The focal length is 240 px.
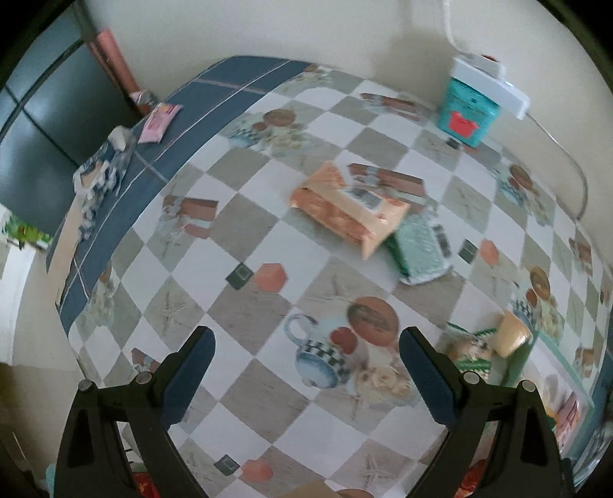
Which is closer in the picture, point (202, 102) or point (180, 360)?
point (180, 360)

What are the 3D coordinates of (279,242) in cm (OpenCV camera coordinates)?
(-2.6, -2.1, 23.5)

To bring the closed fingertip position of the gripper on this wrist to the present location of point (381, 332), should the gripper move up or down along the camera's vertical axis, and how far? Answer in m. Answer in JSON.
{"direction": "down", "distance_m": 0.028}

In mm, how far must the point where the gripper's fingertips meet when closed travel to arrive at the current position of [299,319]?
82

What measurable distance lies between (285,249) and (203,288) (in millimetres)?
95

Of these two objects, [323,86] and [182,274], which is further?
[323,86]

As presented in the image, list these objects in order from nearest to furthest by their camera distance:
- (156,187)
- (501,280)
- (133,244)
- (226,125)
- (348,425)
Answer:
(348,425)
(501,280)
(133,244)
(156,187)
(226,125)

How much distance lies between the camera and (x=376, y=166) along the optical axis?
25.5cm

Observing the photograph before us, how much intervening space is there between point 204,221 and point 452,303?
11.16 inches

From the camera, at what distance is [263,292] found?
0.221 meters

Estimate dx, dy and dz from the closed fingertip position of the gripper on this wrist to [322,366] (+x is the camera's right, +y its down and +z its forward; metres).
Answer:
(0.015, 0.056, 0.065)

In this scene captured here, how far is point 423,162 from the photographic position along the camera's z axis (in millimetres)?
253

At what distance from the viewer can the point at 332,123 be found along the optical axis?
0.285 m

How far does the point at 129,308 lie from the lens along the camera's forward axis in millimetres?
227

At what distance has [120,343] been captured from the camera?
21.4cm

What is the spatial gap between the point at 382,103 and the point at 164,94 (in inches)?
41.17

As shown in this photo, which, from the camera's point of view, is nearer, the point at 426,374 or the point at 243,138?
the point at 426,374

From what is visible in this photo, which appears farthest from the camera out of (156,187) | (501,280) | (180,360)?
(156,187)

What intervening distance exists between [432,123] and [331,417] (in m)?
0.408

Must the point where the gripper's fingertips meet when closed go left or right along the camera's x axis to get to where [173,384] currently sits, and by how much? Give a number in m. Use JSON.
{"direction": "left", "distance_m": 0.045}

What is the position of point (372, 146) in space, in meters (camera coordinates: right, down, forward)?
(0.085, -0.150, 0.267)

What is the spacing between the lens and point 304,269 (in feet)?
0.737

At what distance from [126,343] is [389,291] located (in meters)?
0.306

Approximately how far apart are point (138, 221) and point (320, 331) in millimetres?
282

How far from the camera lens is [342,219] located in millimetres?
201

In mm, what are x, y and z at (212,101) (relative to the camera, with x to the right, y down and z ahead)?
(-176, -305, 340)

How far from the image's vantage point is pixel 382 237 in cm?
19.8
